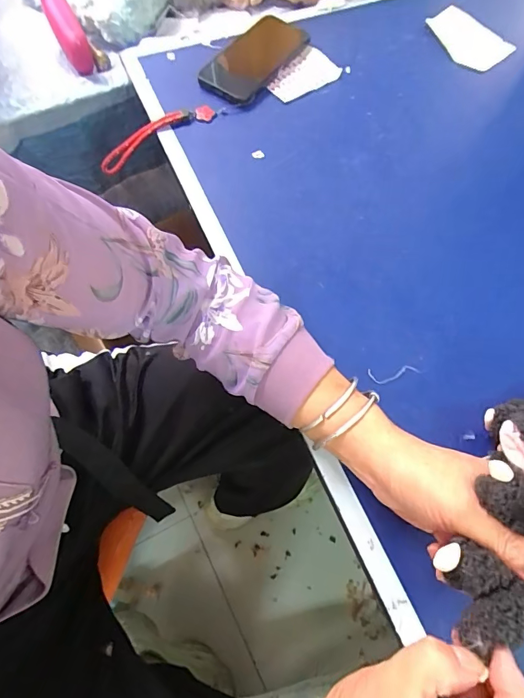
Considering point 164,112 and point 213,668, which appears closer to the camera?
point 164,112

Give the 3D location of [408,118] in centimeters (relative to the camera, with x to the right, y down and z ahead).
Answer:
(18.8, -29.6, 54.1)

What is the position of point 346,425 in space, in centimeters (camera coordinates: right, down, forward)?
(6.4, 5.8, 31.0)

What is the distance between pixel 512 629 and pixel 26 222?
0.349 m

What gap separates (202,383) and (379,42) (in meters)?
0.530

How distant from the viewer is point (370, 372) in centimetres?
39.6

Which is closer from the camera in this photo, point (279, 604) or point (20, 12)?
point (20, 12)

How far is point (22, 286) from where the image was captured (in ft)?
0.851

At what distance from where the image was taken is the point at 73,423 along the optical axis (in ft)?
1.485

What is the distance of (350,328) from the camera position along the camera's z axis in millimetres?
428

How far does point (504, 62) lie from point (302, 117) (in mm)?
322

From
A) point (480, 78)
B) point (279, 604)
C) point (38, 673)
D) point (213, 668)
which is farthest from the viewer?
point (279, 604)

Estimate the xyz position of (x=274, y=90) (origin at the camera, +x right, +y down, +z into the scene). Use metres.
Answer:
(0.017, -0.338, 0.554)

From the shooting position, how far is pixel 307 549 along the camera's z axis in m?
0.822

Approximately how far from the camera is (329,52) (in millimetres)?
569

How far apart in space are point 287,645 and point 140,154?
89.2 centimetres

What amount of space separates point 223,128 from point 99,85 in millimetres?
196

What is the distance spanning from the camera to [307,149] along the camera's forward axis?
51.7 cm

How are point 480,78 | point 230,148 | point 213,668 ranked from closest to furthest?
point 230,148 < point 480,78 < point 213,668

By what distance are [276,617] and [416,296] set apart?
0.668 m

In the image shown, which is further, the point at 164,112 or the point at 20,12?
the point at 20,12

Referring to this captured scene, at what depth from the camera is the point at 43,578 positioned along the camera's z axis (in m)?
0.375

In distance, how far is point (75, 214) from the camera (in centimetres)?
28.3
